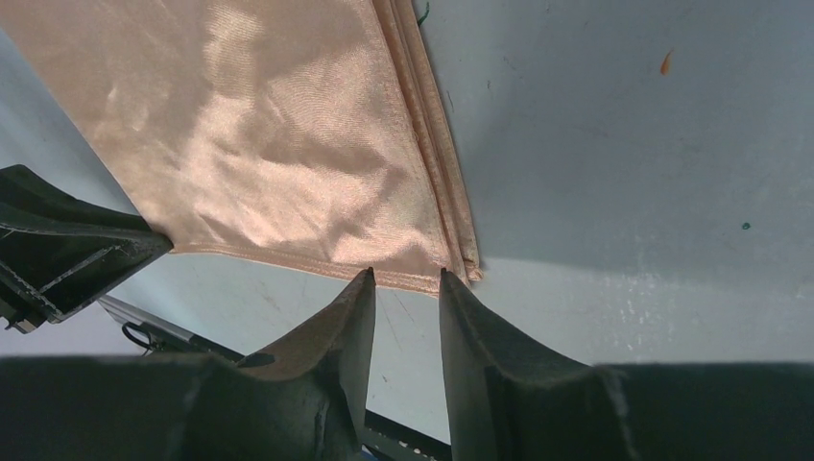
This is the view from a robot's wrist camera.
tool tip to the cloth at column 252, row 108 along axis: 6.2 cm
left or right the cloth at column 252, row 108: left
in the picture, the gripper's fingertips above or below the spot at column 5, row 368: above
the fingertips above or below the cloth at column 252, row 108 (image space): below
